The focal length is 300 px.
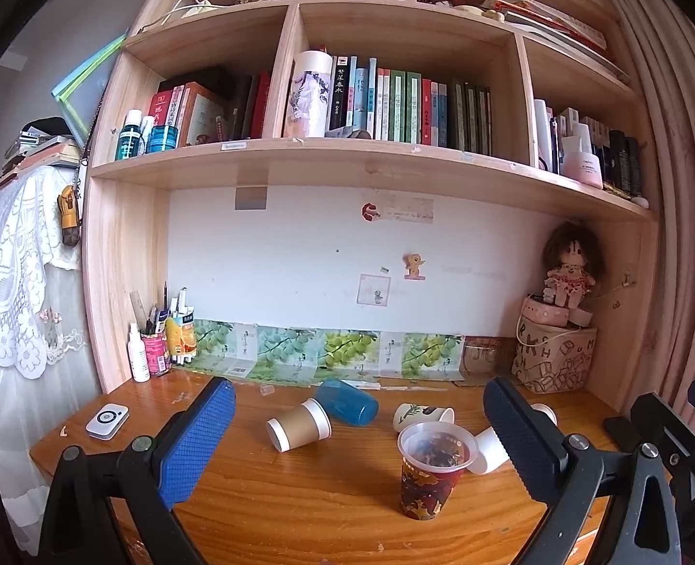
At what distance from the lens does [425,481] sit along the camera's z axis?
24.9cm

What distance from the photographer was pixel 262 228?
681 millimetres

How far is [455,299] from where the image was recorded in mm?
689

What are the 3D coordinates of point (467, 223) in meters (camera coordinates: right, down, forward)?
(0.287, -0.145, 0.663)

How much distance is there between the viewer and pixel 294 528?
252 millimetres

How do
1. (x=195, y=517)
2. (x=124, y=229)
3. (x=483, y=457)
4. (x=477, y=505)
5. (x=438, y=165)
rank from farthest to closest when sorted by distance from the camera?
1. (x=124, y=229)
2. (x=438, y=165)
3. (x=483, y=457)
4. (x=477, y=505)
5. (x=195, y=517)

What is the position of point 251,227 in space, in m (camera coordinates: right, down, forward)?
(-0.230, -0.132, 0.681)

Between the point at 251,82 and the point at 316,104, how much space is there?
0.806ft

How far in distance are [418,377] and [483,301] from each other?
24.7 centimetres

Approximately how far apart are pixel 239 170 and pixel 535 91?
671 mm

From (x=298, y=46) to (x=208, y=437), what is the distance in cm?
56.5

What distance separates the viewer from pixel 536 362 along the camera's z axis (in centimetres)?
58.0

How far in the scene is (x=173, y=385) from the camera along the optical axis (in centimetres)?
54.2

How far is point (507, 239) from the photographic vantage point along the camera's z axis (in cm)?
66.4

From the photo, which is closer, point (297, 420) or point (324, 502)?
point (324, 502)

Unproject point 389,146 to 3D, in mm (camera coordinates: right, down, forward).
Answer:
(54, -179, 361)

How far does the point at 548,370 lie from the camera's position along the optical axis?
1.829ft

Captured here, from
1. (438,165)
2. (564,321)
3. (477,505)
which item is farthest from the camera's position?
(564,321)

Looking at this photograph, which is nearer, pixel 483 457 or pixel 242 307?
pixel 483 457

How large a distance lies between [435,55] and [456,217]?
381 mm

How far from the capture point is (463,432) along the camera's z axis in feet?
0.97

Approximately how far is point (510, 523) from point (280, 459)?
1.103 ft
